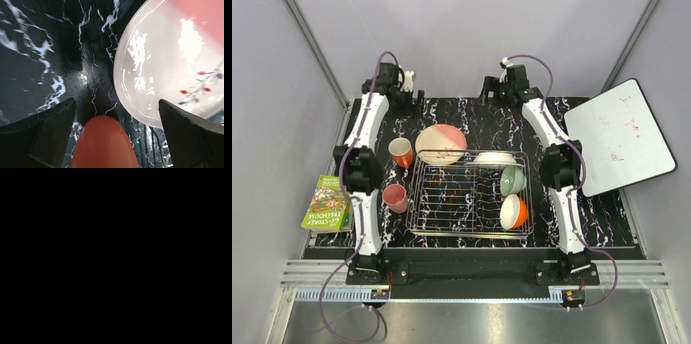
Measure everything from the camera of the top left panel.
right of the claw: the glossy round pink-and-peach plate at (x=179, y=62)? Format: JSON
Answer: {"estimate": true}
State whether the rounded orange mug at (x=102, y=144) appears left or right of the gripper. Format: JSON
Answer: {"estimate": "left"}
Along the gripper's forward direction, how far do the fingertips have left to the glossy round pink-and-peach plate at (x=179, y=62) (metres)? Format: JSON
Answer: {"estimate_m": 0.066}
